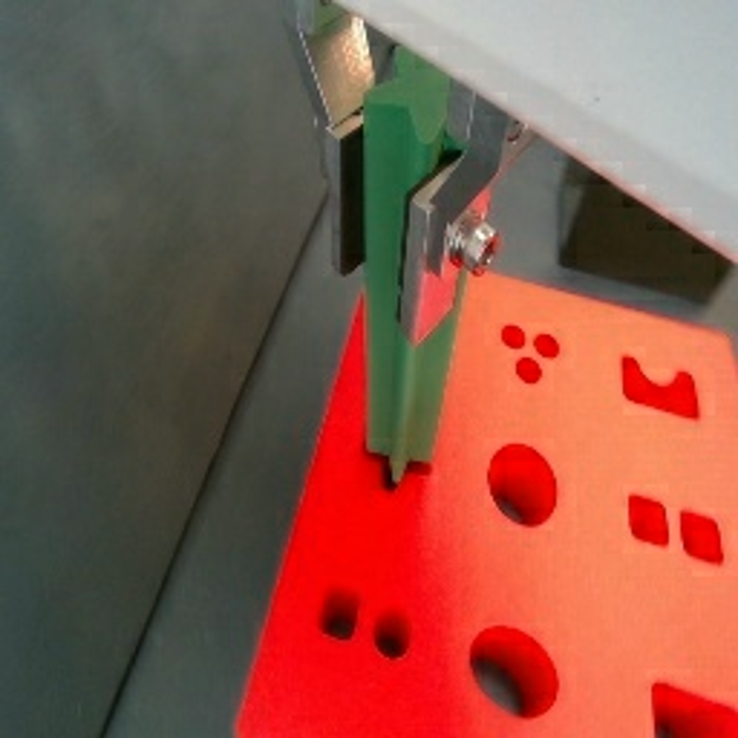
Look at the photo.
| estimated 3D distance, the point at (243, 681) to the point at (309, 139) | 12.5 in. |
| d(the point at (678, 655), the point at (644, 459)) | 2.9 in. |
| extra camera distance the point at (727, 393) compared to the point at (678, 655) | 2.5 in. |
| the point at (56, 482) z-depth | 8.5 in. |
| the point at (243, 681) z-depth | 9.1 in. |
| camera-to-point at (655, 575) distance | 8.2 in. |
| d(the point at (655, 575), the point at (727, 393)) | 4.3 in. |
| depth order the point at (644, 459) vs the point at (309, 139) - farther | The point at (309, 139). |
